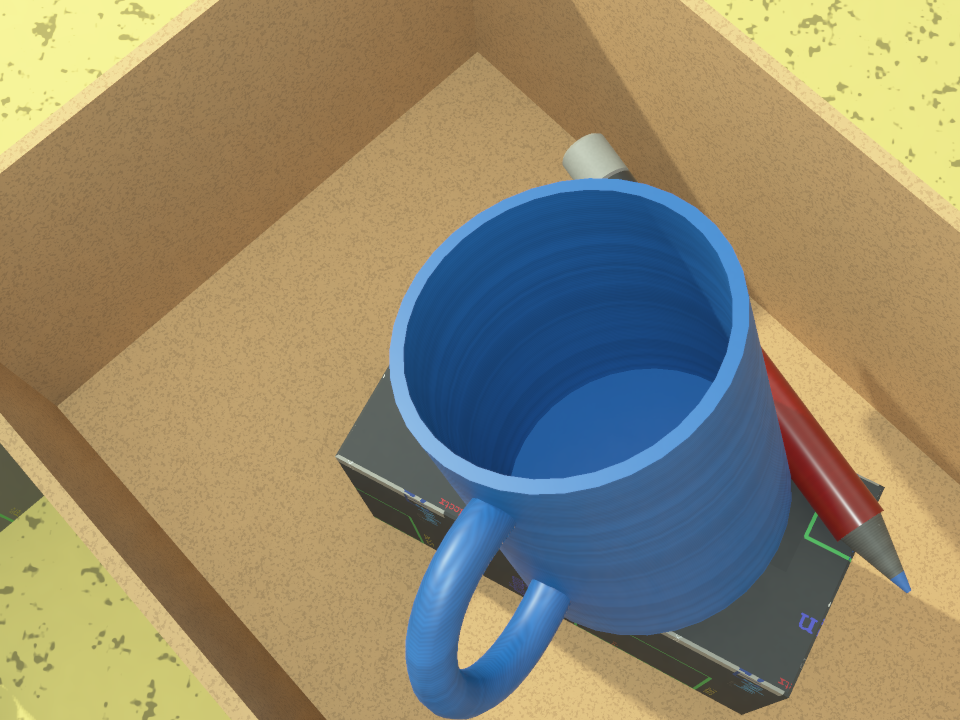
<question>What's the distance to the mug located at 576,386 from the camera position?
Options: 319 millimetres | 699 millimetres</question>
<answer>319 millimetres</answer>
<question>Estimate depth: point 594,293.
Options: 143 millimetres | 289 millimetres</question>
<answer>289 millimetres</answer>
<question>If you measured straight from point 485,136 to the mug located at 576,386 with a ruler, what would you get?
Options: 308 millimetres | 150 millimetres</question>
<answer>150 millimetres</answer>
